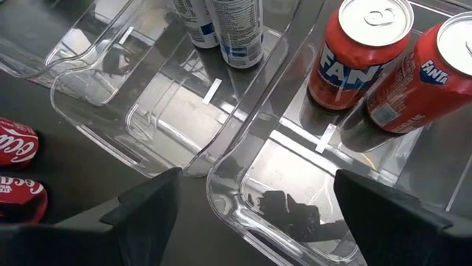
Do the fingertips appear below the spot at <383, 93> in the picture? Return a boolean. true
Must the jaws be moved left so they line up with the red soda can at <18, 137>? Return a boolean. true
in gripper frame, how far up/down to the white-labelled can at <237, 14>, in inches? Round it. 3 inches up
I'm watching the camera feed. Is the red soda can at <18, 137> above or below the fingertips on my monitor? above
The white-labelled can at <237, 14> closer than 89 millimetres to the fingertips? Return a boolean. false
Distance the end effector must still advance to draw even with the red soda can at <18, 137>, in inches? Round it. ~7 inches
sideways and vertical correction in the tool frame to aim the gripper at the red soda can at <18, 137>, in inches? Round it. 12 inches left, 2 inches down
